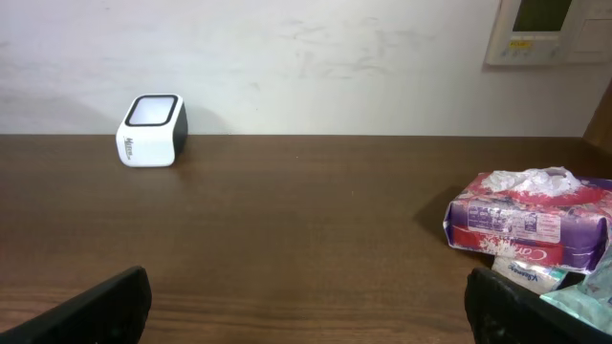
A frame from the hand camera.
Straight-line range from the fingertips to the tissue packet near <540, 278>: 11.6in.
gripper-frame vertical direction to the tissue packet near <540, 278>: Down.
